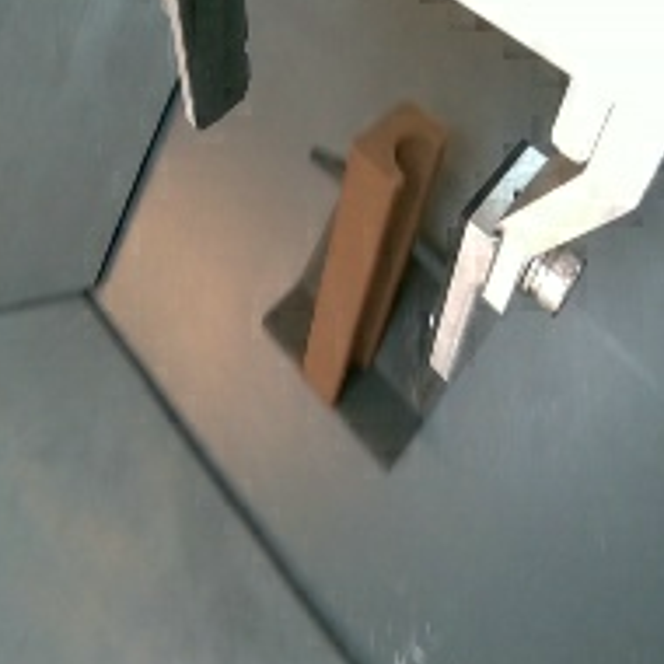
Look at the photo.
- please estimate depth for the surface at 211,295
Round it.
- It's roughly 45 cm from the lens.
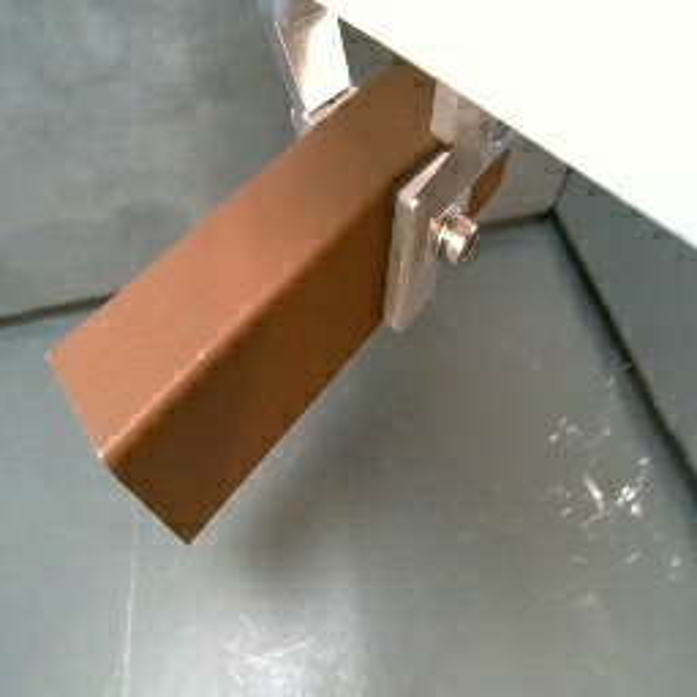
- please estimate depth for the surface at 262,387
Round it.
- It's roughly 12 cm from the lens.
